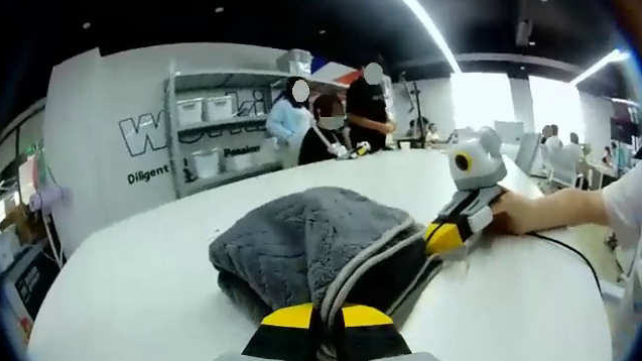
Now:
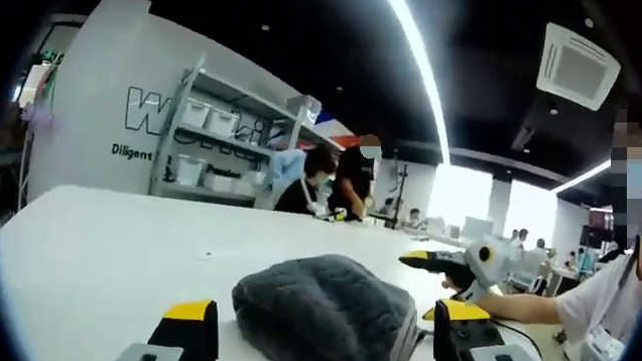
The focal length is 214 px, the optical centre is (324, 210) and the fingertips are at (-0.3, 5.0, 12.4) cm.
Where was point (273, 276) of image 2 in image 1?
[228, 234]
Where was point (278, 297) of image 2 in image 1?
[229, 256]
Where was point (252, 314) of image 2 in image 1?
[225, 277]
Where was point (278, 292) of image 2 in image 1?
[228, 250]
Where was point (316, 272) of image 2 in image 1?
[272, 217]
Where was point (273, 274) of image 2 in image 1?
[230, 231]
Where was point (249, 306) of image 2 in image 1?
[220, 270]
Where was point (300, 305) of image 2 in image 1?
[247, 259]
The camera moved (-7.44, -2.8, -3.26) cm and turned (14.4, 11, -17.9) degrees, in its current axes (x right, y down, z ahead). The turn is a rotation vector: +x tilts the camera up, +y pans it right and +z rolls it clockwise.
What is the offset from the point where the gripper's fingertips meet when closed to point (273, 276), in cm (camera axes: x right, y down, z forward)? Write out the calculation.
Match in image 1: (228, 234)
Lens distortion: small
With the camera's turn undone = (228, 234) rotated by (-14.4, -11, 17.9) degrees = (155, 253)
Parallax in x = 155 − 273 = -118 px
Pixels from centre = 155 − 324 = -169 px
Depth = (focal length × move right − pixels from centre × move ahead) / parallax = (214 × (-7.44) − (-169) × (-3.26)) / (-118) = (-1592.16 − 550.94) / (-118) = -2143.1 / (-118) = 18.2 cm
Right of the camera ≈ -4.6 cm
Down from the camera ≈ 5.9 cm
Offset = (right, down, depth) − fingertips = (-4.6, 5.9, 18.2) − (-0.3, 5.0, 12.4) = (-4.3, 0.9, 5.8) cm
Between the fingers? no
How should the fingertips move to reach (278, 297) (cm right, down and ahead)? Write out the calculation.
Match in image 1: (229, 256)
Lens distortion: small
With the camera's turn undone = (229, 256) rotated by (-14.4, -11, 17.9) degrees = (143, 279)
Parallax in x = 143 − 278 = -135 px
Pixels from centre = 143 − 324 = -181 px
Depth = (focal length × move right − pixels from centre × move ahead) / parallax = (214 × (-7.44) − (-181) × (-3.26)) / (-135) = (-1592.16 − 590.06) / (-135) = -2182.22 / (-135) = 16.2 cm
Right of the camera ≈ -3.7 cm
Down from the camera ≈ 7.1 cm
Offset = (right, down, depth) − fingertips = (-3.7, 7.1, 16.2) − (-0.3, 5.0, 12.4) = (-3.4, 2.1, 3.8) cm
Between the fingers? no
